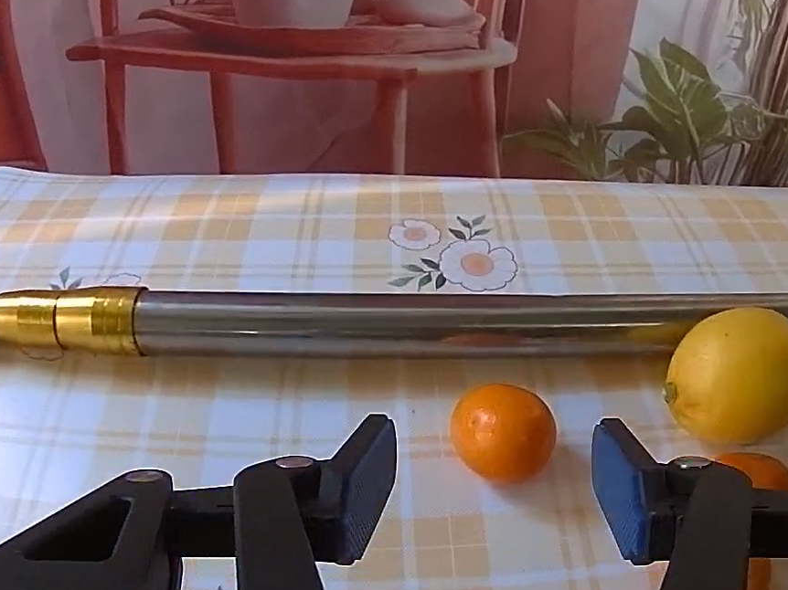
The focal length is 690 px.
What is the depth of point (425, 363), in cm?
28.8
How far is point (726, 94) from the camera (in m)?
0.68
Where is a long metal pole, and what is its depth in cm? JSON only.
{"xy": [83, 317], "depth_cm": 25.6}
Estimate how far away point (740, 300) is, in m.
0.30
